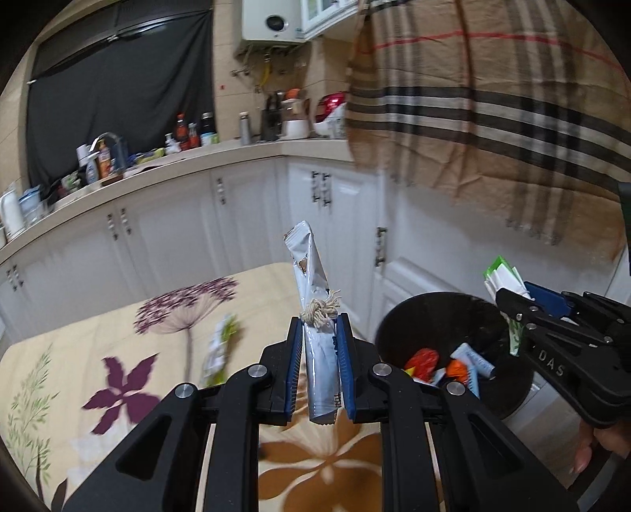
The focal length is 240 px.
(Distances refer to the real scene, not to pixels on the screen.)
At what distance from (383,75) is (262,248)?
945mm

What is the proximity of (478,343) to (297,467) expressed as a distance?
417mm

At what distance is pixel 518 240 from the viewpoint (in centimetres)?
31.8

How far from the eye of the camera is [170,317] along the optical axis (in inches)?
11.04

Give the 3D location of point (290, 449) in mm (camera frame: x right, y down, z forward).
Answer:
(-23, 144, 146)

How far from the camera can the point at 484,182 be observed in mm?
306

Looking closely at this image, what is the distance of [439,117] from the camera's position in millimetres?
325

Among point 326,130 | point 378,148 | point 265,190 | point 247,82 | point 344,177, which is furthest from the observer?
point 247,82

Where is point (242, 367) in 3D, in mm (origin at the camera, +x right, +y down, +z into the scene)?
(-76, 103, 218)

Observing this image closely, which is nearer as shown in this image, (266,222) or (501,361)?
(501,361)

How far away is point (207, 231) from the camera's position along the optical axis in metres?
0.982

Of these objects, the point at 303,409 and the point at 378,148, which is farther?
the point at 378,148

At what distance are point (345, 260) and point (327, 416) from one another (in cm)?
78.7

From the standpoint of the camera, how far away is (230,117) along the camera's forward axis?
4.063ft

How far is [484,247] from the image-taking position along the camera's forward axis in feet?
1.273

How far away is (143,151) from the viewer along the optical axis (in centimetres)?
107.1

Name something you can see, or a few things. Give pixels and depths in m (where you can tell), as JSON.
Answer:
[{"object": "long silver wrapper", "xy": [312, 276], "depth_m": 0.131}, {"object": "beige flowered cloth", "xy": [118, 347], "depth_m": 0.225}, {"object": "cluttered counter", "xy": [118, 158]}, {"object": "plaid cloth", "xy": [493, 99], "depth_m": 0.225}]

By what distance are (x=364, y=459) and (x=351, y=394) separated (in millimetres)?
128
